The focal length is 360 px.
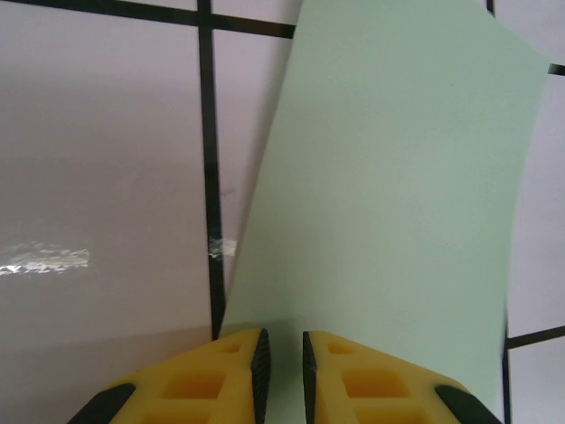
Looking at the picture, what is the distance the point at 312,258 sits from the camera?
0.10 metres

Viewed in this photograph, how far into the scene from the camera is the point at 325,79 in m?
0.10

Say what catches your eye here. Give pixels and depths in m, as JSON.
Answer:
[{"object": "sheet", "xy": [390, 196], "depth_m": 0.109}, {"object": "tabletop", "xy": [100, 133], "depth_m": 0.082}]

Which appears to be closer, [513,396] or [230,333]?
[230,333]

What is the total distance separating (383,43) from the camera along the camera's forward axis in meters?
0.11

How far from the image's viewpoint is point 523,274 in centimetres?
12.9

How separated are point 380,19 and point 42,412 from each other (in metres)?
0.14

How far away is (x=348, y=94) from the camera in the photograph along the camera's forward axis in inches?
4.13

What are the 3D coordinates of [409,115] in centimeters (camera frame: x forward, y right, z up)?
(11.2, 4.0, 3.0)

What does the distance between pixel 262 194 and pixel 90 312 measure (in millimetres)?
50

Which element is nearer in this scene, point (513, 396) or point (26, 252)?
point (26, 252)

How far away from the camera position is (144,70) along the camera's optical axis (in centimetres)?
8.6

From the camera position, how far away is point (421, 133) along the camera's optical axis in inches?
4.49

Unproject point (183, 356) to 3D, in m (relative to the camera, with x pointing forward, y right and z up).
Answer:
(0.074, -0.021, -0.030)

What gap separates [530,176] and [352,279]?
82mm

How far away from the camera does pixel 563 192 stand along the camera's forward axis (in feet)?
0.45

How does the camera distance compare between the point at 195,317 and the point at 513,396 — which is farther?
the point at 513,396
